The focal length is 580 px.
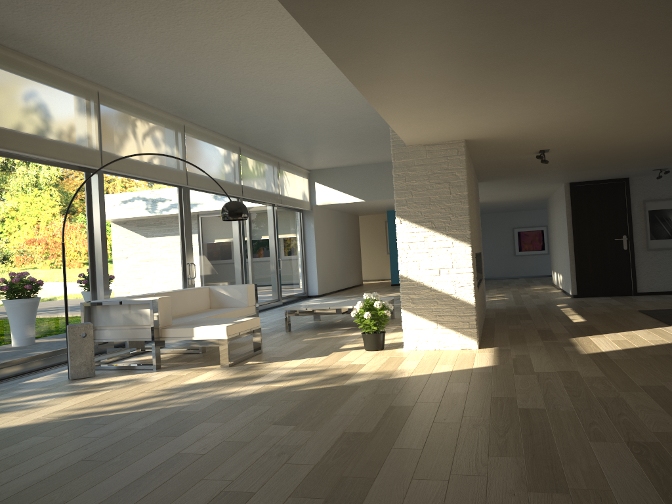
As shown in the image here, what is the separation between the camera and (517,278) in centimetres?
1690

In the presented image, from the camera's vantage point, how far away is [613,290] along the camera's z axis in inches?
381

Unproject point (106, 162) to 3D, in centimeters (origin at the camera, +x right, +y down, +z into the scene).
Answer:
(-263, -94, 668)

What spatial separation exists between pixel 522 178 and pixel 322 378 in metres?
5.65

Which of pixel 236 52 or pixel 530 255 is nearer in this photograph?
pixel 236 52

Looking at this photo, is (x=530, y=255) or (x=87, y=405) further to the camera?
(x=530, y=255)

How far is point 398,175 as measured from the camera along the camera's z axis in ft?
18.3

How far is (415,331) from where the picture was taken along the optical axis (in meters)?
5.54

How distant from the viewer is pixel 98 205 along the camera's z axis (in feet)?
21.5

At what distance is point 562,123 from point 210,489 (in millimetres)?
4075

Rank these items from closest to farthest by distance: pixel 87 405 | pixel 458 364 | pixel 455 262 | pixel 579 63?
pixel 579 63 < pixel 87 405 < pixel 458 364 < pixel 455 262

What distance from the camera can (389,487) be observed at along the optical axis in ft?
7.59

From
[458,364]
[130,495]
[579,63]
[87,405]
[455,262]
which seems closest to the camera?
[130,495]

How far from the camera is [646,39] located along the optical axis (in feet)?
9.83

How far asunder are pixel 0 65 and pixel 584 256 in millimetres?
8719

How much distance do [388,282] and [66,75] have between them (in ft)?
46.7

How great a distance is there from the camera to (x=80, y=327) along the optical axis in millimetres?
5107

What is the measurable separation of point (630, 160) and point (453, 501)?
668 centimetres

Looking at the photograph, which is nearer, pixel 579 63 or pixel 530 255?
pixel 579 63

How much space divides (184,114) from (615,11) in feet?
21.4

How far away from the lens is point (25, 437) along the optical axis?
11.0 feet

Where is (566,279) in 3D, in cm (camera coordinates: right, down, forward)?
(415, 62, 1046)

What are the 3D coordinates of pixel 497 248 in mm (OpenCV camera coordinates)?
(4744, 114, 17136)
